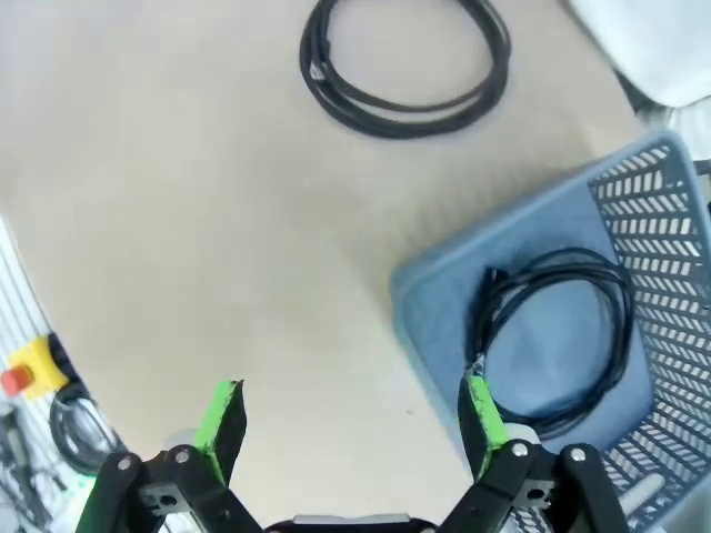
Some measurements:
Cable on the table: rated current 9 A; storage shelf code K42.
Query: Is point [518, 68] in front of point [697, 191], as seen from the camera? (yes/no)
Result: No.
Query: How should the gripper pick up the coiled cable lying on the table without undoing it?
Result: Grasp all the loops together on one side of the coil and lift slowly so they don't spread or tangle.
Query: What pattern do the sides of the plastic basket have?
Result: The sides have a grid of small rectangular openings.
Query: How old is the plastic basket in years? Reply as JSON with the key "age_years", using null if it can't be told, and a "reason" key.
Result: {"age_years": null, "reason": "The photo does not show how old the basket is."}
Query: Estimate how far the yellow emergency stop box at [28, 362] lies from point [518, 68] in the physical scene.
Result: 66.1cm.
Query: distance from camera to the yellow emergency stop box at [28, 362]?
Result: 40.1cm.
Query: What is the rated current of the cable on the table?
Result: 9 A
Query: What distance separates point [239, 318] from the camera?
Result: 31.4cm.
